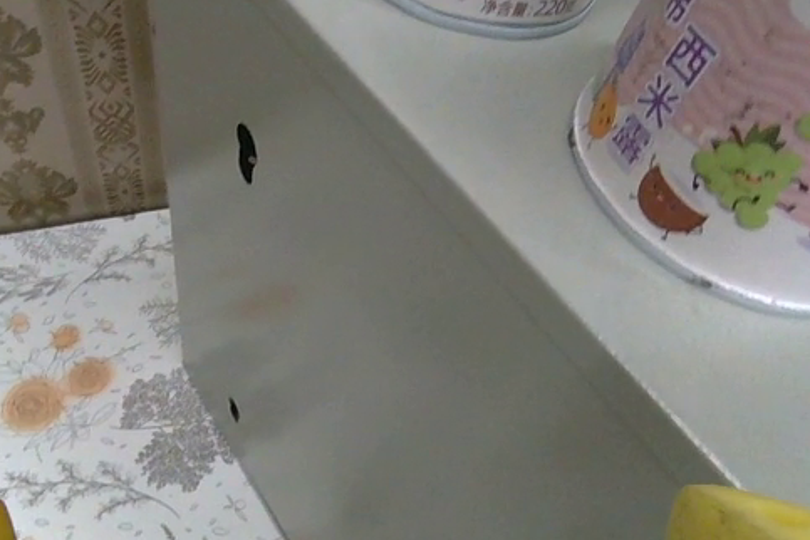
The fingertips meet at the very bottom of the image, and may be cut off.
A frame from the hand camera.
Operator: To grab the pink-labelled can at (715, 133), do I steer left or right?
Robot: right
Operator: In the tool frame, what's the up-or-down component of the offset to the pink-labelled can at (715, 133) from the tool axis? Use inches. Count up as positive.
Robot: 2
